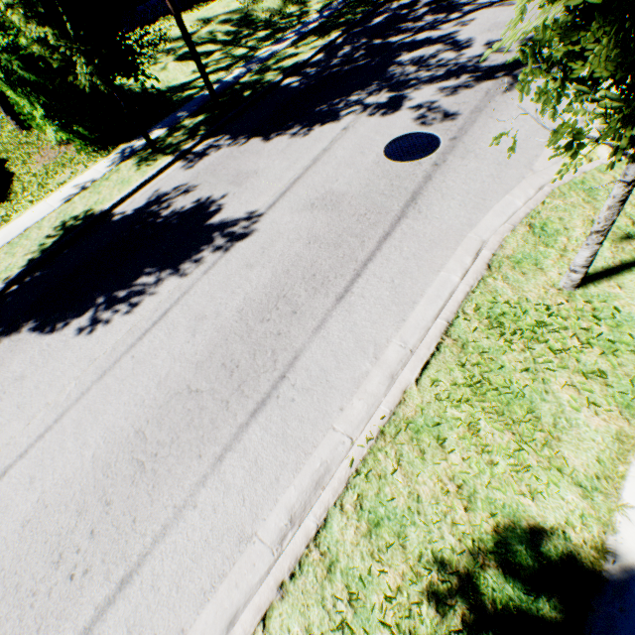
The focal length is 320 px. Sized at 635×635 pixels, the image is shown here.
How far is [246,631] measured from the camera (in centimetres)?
280

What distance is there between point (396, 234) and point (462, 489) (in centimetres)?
377

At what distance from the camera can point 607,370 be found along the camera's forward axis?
3.24 m

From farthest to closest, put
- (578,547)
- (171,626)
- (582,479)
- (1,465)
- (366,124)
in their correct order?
(366,124) → (1,465) → (171,626) → (582,479) → (578,547)

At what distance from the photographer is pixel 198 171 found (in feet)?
28.0

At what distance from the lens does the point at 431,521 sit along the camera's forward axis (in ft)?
9.55

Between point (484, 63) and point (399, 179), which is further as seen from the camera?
point (484, 63)

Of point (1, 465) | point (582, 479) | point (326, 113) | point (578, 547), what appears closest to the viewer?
point (578, 547)

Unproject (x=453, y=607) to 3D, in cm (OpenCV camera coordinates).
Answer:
(108, 230, 251)

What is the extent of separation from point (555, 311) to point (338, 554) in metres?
3.50

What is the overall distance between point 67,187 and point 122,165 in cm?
192

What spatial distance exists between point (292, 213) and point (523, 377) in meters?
4.83

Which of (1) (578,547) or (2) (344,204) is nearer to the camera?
(1) (578,547)

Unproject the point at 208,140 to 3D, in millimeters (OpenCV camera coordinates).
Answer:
(-3278, -5343, 9578)

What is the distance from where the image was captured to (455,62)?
829cm

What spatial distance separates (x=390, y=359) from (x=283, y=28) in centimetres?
1797

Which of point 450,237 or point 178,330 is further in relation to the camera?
point 178,330

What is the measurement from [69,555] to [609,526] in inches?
215

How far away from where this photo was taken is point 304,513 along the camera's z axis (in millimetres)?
3312

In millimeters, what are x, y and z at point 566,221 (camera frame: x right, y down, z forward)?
(3461, -1333, 4422)

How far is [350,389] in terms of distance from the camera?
3953mm

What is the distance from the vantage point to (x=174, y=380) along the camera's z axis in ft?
15.5

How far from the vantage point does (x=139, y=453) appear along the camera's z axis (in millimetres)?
4172
